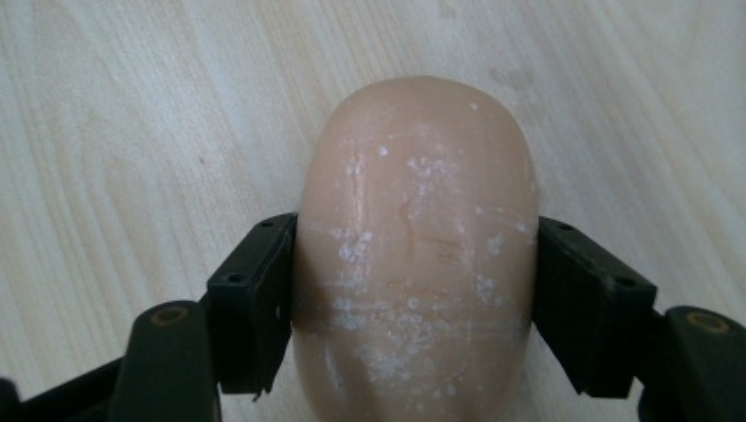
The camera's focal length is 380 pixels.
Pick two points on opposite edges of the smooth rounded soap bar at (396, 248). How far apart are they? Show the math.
True size: about 5.1 cm
Opposite edges: (296, 246), (534, 253)
Size in pixels = sqrt((534 - 296)^2 + (253 - 246)^2) = 238 px
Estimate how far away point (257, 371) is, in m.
0.069
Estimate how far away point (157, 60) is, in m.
0.113
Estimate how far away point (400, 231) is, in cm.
7.3
